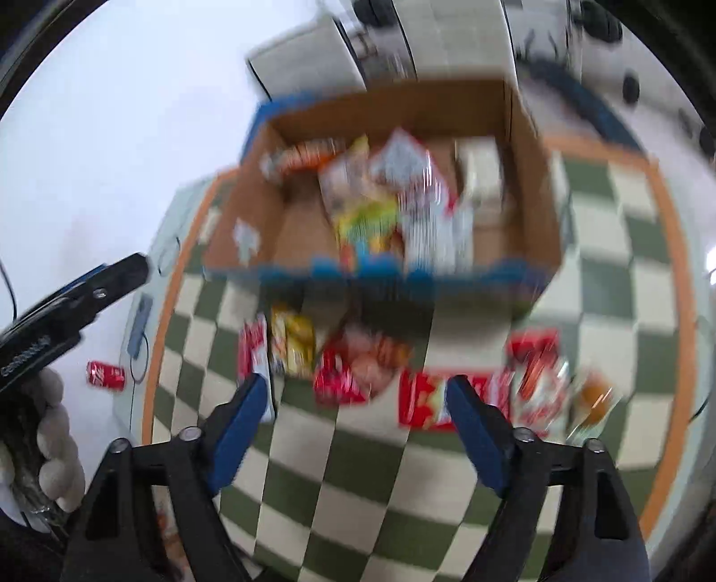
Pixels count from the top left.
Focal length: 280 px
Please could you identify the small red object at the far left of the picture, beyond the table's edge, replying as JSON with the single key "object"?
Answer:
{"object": "red drink can"}
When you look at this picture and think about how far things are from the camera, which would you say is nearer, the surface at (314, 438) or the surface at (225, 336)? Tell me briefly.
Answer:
Should be the surface at (314, 438).
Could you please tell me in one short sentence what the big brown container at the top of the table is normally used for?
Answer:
It is normally used for holding, storing or carrying items.
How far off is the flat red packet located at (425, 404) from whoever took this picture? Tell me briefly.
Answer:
Roughly 265 millimeters from the viewpoint.
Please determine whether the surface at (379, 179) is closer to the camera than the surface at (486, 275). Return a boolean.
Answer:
false
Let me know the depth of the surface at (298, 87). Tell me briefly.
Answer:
Depth: 868 millimeters.
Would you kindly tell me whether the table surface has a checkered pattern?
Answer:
Yes, it does.
